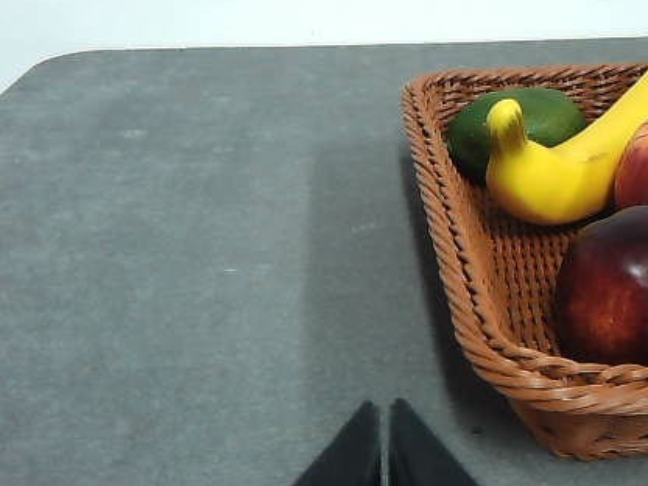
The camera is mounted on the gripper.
the surface at <454, 282> distance to camera (centimeters) ... 25.3
banana pixel ... <608, 142>
the surface at <28, 111> range from camera (centimeters) ... 58.4
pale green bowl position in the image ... pale green bowl not visible
depth to the green fruit (centimeters) ... 38.6
